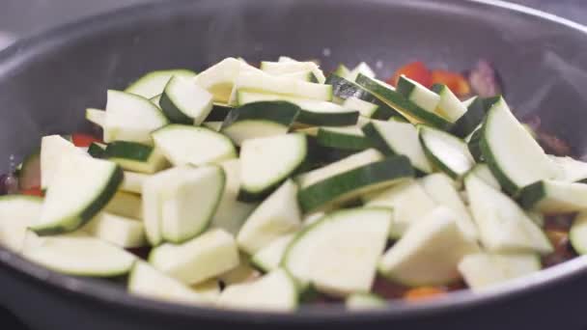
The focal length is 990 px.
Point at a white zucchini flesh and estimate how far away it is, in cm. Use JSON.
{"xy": [80, 256], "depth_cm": 32.9}
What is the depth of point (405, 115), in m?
0.399
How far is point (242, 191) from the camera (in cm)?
34.2
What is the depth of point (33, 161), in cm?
40.8
